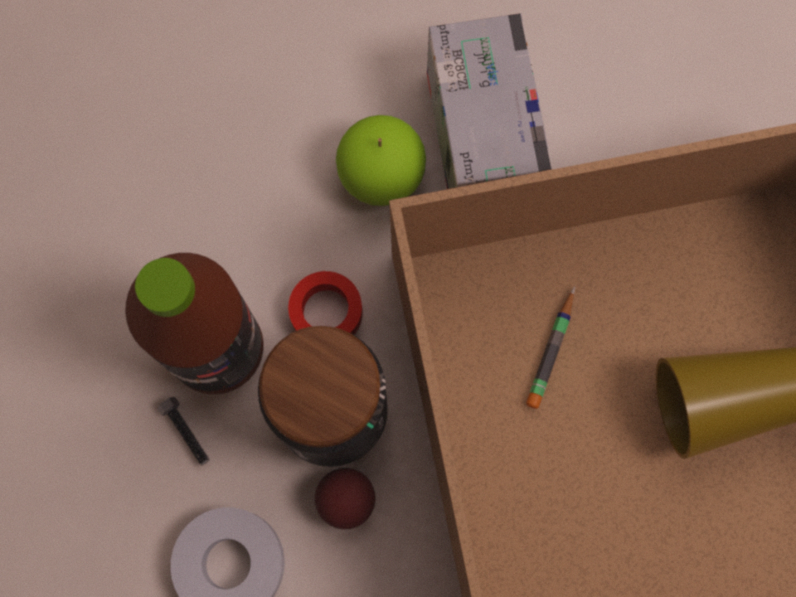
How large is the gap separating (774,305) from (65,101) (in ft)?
1.730

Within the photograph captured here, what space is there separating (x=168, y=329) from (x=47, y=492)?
19.9 centimetres

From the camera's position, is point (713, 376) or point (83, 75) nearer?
point (713, 376)

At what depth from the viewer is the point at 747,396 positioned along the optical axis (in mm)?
702

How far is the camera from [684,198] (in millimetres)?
780

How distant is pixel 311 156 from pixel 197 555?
0.289 metres

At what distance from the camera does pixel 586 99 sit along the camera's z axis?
32.24 inches

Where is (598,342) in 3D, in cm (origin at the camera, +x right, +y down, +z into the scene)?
(13.8, 3.1, 77.4)

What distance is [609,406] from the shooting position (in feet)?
2.504

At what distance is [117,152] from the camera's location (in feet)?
2.662

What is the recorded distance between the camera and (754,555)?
0.739m

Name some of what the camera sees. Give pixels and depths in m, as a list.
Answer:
- ball (345, 498): 0.713 m
- pencil (550, 353): 0.763 m

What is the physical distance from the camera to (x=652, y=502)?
2.454 feet

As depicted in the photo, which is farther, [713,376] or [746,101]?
[746,101]

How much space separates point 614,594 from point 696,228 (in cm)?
25.9

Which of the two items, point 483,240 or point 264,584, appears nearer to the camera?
point 264,584

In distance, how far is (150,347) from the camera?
647 millimetres

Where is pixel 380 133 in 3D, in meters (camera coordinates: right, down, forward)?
(-0.012, -0.110, 0.753)
